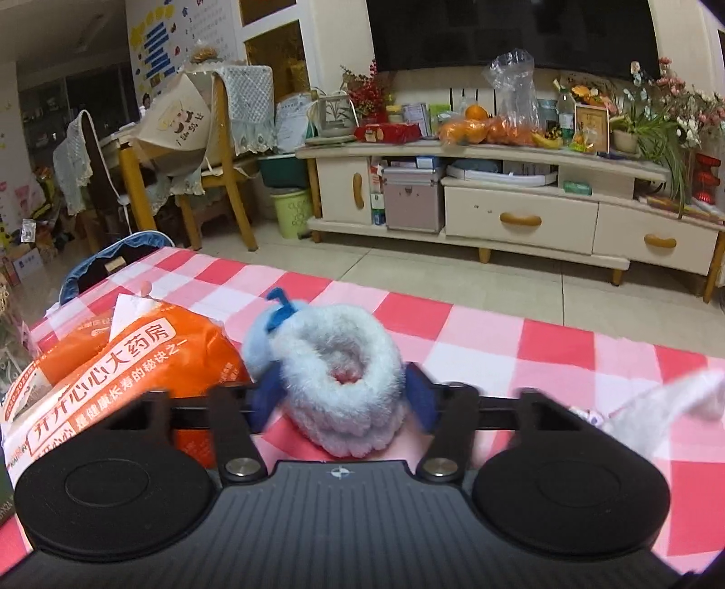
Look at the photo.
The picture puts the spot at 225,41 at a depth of 1.43 m.
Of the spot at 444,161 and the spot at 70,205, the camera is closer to the spot at 444,161.
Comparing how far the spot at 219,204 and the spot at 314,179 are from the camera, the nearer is the spot at 314,179.
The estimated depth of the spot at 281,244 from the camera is 1.54 m.
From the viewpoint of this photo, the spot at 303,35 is 1.25 m away.
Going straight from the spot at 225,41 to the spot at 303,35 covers 0.54 m.
